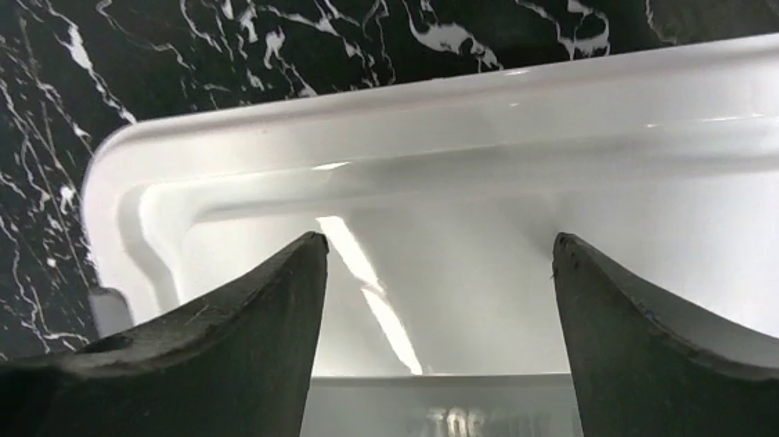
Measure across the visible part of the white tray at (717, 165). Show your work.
Actual size: about 9.4 cm
Edges: (482, 76), (496, 373)
Size in pixels = sqrt((496 - 482)^2 + (373 - 76)^2) = 297 px
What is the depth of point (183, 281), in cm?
18.6
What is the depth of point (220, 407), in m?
0.079
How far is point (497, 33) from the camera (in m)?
0.295
